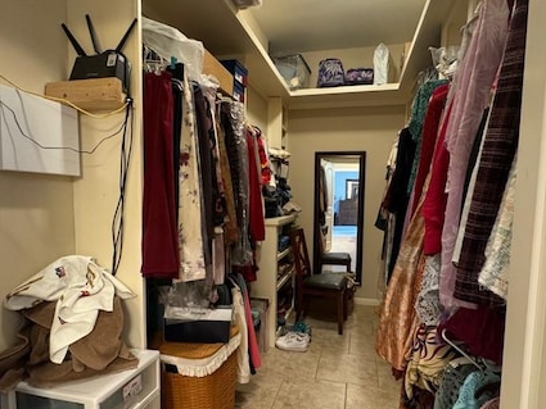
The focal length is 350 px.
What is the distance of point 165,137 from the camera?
4.61ft

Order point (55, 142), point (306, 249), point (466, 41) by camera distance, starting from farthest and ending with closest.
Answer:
point (306, 249), point (55, 142), point (466, 41)

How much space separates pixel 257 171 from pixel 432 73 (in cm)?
118

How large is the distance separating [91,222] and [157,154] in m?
0.43

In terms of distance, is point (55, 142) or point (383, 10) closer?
point (55, 142)

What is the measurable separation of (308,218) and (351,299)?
3.30 ft

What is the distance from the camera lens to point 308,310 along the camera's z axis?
11.6 feet

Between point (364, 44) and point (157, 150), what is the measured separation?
281 centimetres

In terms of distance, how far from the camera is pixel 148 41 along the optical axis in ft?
5.35

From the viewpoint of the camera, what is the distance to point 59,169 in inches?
53.7

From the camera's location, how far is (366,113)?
374 cm

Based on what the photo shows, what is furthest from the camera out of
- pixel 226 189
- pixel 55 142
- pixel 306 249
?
pixel 306 249

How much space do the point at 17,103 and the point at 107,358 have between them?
0.93m

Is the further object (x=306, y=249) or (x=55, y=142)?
(x=306, y=249)

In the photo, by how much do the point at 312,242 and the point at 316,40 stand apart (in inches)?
82.7

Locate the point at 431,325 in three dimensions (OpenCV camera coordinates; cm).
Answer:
(51, 39, 107)

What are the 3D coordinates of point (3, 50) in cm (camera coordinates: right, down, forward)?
(-93, -53, 125)

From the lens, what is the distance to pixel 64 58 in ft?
4.86

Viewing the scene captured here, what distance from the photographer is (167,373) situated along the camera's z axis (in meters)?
1.58

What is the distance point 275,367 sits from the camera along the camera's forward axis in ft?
8.04

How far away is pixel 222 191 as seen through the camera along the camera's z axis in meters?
1.60

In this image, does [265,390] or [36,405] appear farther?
[265,390]

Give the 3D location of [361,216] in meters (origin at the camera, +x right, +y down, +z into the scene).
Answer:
(0.99, 0.14, 3.84)
